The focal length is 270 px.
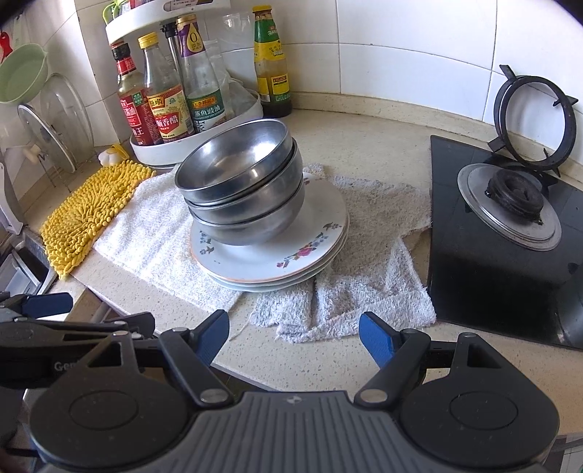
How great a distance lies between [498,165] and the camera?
379 millimetres

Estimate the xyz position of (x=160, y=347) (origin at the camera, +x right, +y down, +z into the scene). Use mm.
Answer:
(-45, 32, 80)

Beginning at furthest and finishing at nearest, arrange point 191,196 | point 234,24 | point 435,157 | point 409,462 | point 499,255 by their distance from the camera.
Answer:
point 234,24
point 435,157
point 499,255
point 191,196
point 409,462

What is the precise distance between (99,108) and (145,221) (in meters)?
0.37

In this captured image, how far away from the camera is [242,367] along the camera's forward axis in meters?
0.22

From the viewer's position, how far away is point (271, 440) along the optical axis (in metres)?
0.04

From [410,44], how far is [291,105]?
11.75 inches

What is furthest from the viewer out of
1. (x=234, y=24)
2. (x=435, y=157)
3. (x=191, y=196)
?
(x=234, y=24)

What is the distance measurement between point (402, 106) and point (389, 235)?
1.188 feet

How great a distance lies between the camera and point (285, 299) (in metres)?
0.25

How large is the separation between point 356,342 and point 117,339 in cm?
19.4

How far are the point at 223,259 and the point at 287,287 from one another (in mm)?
67

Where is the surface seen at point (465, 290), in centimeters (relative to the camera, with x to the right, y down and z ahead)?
(17.6, 3.9, 23.6)

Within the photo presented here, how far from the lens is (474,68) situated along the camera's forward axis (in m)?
0.35

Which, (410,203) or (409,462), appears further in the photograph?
(410,203)

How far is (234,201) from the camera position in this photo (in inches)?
7.92

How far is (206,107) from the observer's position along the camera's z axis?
394mm

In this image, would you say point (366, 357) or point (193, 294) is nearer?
point (366, 357)

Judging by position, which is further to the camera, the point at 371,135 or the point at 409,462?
the point at 371,135

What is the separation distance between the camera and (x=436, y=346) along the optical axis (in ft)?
0.28

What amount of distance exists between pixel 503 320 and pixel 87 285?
0.50m

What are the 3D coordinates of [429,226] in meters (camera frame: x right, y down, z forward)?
(0.159, -0.031, 0.289)

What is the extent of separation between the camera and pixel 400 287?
9.66 inches
